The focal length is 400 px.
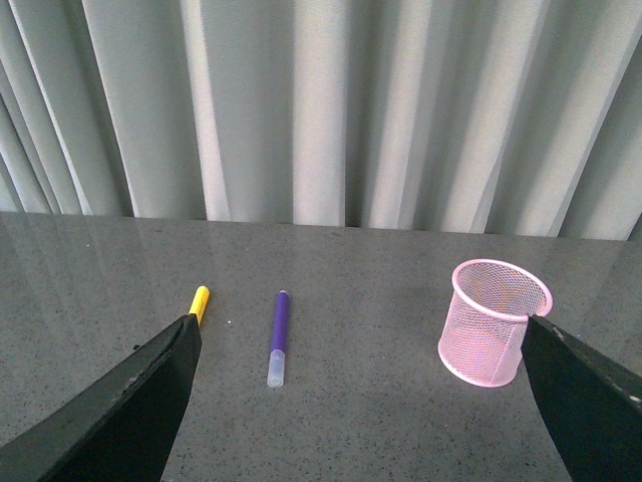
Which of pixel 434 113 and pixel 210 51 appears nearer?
pixel 210 51

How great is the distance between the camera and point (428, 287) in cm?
53.2

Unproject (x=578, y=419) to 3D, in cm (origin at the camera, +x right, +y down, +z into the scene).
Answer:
(5.3, 3.5, 8.1)

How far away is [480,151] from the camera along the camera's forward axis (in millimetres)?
588

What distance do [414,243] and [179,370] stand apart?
0.579 metres

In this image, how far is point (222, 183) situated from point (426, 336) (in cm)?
38.5

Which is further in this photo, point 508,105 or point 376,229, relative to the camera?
point 376,229

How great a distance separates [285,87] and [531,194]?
427 mm

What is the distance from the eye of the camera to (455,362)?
400 mm

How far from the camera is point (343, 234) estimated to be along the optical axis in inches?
25.60

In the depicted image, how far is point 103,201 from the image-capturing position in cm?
67.2

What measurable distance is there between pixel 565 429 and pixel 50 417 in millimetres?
99

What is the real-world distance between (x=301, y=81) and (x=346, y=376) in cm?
39.1

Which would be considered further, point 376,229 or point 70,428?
point 376,229

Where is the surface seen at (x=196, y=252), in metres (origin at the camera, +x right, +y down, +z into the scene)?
(-0.183, 0.008, 0.589)

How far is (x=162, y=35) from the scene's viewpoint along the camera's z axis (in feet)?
1.794

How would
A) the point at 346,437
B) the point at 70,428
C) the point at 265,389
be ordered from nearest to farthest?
the point at 70,428, the point at 346,437, the point at 265,389

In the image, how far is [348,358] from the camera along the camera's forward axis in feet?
1.380

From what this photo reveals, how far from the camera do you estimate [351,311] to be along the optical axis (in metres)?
0.486

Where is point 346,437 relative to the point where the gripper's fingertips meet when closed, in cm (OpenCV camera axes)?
(1.3, 14.3, 24.3)

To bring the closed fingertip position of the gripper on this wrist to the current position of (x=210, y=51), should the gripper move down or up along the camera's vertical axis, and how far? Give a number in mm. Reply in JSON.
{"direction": "up", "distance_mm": 275}

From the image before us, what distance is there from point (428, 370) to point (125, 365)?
0.379 m

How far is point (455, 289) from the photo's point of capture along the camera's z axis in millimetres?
368

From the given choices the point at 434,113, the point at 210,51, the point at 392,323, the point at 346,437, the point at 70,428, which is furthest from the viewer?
the point at 434,113

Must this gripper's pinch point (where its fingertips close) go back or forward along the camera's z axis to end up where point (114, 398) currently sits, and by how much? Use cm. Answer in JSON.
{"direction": "back", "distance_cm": 3.3}

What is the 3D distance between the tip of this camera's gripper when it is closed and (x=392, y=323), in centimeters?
38.1

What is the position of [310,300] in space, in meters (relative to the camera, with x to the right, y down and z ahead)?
(-0.013, 0.067, 0.500)
